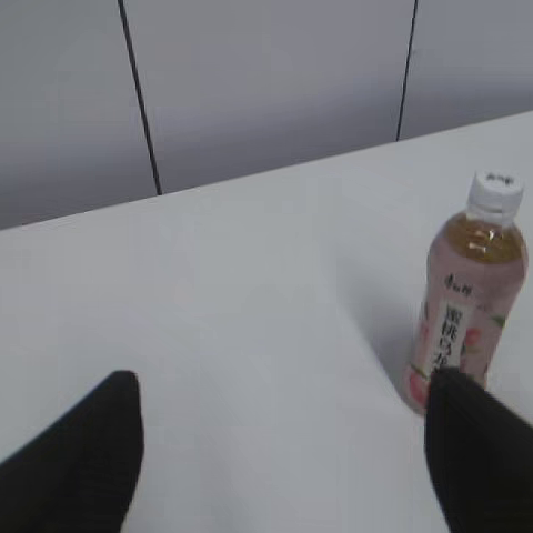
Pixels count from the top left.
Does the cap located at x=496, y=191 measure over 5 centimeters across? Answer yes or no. no
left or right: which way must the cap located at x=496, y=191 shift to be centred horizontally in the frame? left
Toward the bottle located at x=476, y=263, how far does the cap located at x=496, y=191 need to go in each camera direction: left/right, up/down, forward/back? left 0.5 centimeters, down 4.4 centimeters, forward 1.9 centimeters
